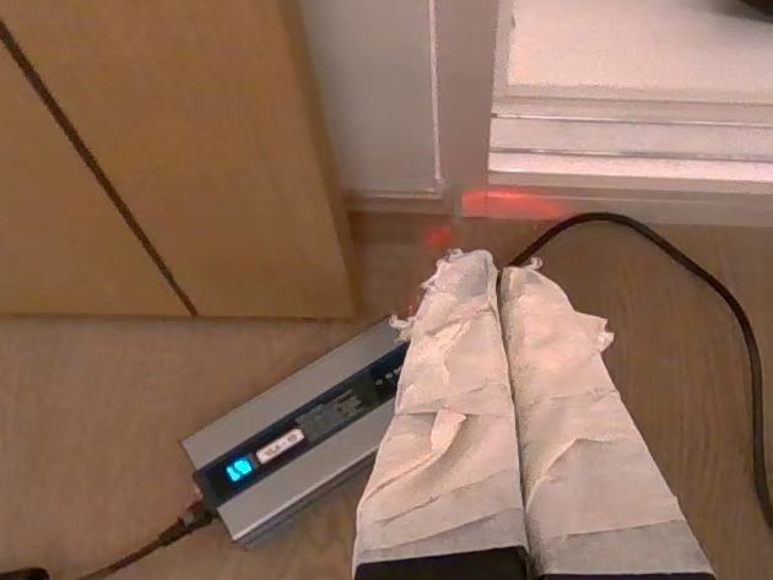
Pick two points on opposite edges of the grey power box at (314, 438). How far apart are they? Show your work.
True size ≈ 10.5 cm
Opposite edges: (280, 382), (340, 481)
Size in the image = √((340 − 280)² + (481 − 382)²) = 116 px
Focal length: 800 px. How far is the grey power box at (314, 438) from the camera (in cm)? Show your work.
Depth = focal length × true size ÷ size in the image = 800 × 10.5 ÷ 116 = 72.4 cm
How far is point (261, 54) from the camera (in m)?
0.46
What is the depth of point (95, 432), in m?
0.76
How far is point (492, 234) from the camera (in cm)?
83.1
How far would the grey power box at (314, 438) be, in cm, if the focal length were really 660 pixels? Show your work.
Depth = focal length × true size ÷ size in the image = 660 × 10.5 ÷ 116 = 59.7 cm
